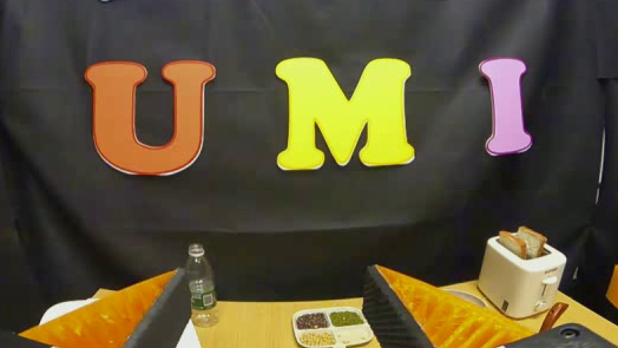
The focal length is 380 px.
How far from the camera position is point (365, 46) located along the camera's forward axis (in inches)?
32.41

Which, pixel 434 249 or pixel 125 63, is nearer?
pixel 125 63

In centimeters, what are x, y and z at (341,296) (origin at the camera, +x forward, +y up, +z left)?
(91.1, -35.6, -8.3)

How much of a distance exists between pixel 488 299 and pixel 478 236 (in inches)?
9.79

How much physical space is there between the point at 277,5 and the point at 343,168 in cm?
45.7

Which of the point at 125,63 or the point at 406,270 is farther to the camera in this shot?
the point at 406,270

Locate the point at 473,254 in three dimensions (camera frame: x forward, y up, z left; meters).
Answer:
(0.966, -0.269, -0.454)

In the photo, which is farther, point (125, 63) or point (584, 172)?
point (584, 172)

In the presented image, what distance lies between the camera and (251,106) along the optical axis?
2.673 feet

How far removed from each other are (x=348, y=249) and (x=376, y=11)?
2.136 ft

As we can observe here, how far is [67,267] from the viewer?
785mm

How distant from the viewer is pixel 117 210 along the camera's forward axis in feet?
2.587

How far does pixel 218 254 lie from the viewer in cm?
84.0

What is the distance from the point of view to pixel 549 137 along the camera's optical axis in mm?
900

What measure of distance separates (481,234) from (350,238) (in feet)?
1.245

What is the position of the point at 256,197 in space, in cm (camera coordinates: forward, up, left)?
(84.2, -6.2, 11.7)

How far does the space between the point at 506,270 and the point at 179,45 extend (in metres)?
0.904

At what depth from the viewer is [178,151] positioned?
805 mm

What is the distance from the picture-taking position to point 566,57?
0.845m

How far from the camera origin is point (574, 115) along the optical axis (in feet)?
2.896

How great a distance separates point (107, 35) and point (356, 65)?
0.599 metres
